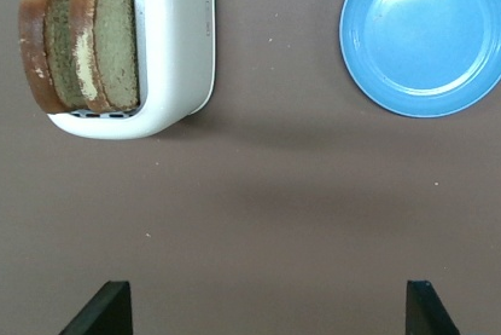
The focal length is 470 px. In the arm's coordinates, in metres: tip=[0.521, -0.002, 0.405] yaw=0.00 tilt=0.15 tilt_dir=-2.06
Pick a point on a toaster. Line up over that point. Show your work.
Toaster: at (167, 24)
Where the gripper would land: (315, 89)
Gap right in the picture ≈ -0.124 m
Gap up in the picture ≈ 0.085 m
Picture right, in the arm's axes = (cos(yaw), sin(yaw)) = (cos(0.00), sin(0.00)) = (1.000, 0.000)
Picture up, in the arm's axes = (-sin(yaw), cos(yaw)) = (0.000, 1.000)
Move = gap right × picture right + gap up × picture up = -0.124 × (1.000, 0.000) + 0.085 × (0.000, 1.000) = (-0.124, 0.085) m
Target = tip + move = (0.521, -0.002) + (-0.124, 0.085) = (0.397, 0.083) m
Length of the move = √((-0.124)² + 0.085²) = 0.150 m
Lined up before the move (within 0.02 m)? 0.150 ≥ 0.02, so no
